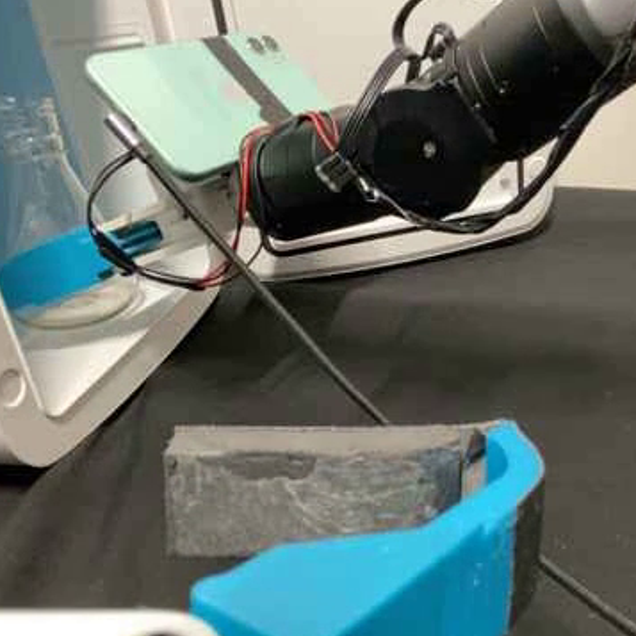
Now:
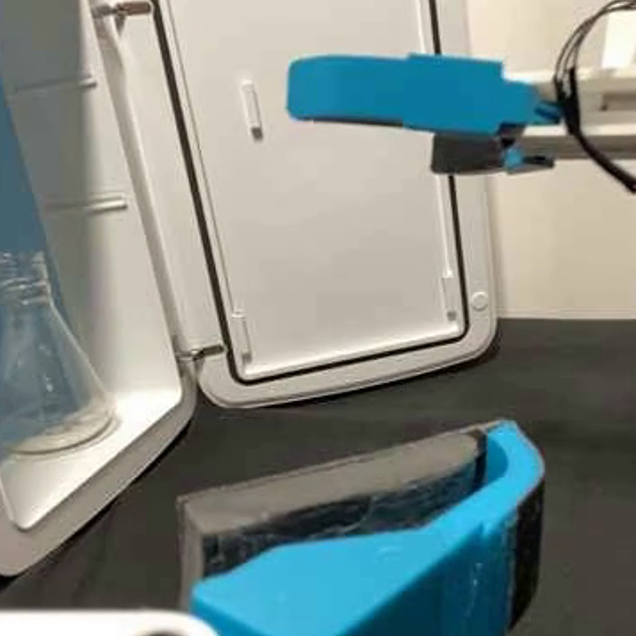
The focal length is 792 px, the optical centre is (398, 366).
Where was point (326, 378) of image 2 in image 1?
[367, 251]
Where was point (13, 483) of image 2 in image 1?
[39, 366]
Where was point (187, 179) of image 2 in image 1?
[213, 12]
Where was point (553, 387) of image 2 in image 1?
[614, 269]
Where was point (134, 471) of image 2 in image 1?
[163, 349]
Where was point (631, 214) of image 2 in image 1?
out of view
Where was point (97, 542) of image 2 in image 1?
[131, 429]
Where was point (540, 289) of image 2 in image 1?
[597, 153]
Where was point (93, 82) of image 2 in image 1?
out of view
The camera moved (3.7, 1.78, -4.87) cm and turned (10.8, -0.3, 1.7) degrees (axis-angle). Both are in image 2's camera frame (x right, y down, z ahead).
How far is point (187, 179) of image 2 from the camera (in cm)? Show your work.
Same point in image 1: (213, 12)
Lens distortion: small
With the camera's turn undone = (213, 12) rotated by (-10.8, 0.3, -1.7) degrees = (221, 184)
Parallax in x = 221 − 187 = 34 px
Pixels from centre = 221 − 398 = -177 px
Depth = (focal length × move right − pixels from centre × move ahead) ÷ parallax = (792 × 3.7 − (-177) × (-4.87)) ÷ 34 = (2930.4 − 861.99) ÷ 34 = 2068.41 ÷ 34 = 60.8 cm
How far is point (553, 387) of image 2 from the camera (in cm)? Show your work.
Same point in image 1: (614, 269)
Lens distortion: small
With the camera's turn undone = (614, 269) rotated by (-10.8, 0.3, -1.7) degrees = (616, 412)
Parallax in x = 616 − 553 = 63 px
Pixels from centre = 616 − 398 = 218 px
Depth = (focal length × move right − pixels from centre × move ahead) ÷ parallax = (792 × 3.7 − 218 × (-4.87)) ÷ 63 = (2930.4 − (-1061.66)) ÷ 63 = 3992.06 ÷ 63 = 63.4 cm
